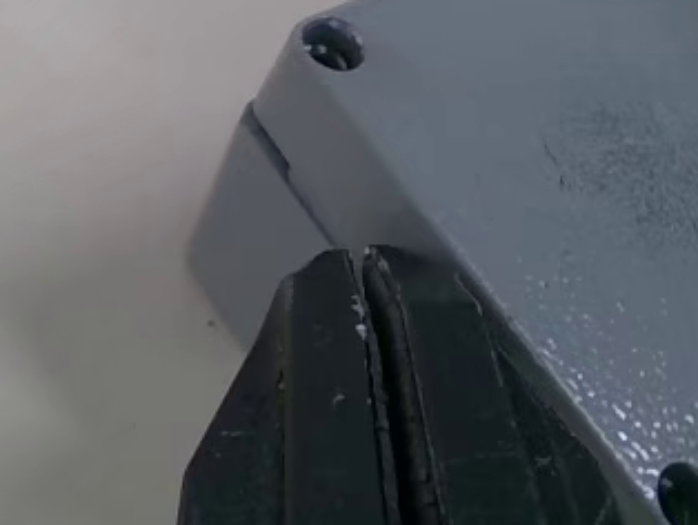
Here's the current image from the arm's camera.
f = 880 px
Input: Figure out the depth difference between the spot at (561, 110) and the closer spot at (258, 490)
(Unit: meters)
Output: 0.048 meters
Input: Tell me the distance from the camera to the spot at (416, 107). (Unit: meters)
Output: 0.103 meters
Input: I'm trying to figure out if the spot at (612, 176) or the spot at (72, 354) is closer to the camera. Which?
Output: the spot at (612, 176)
